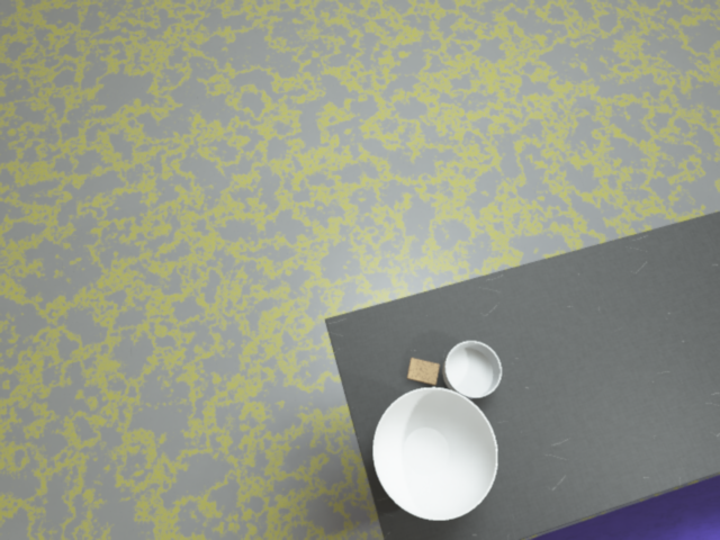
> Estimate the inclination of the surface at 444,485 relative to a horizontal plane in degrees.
40
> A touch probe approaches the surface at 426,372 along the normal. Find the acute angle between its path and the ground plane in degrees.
90
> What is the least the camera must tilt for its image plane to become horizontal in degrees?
20
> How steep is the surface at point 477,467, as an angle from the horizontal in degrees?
59
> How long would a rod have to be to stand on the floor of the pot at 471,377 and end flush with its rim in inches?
2.0
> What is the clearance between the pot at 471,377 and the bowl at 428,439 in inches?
1.1
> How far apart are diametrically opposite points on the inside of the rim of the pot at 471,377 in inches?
4.5
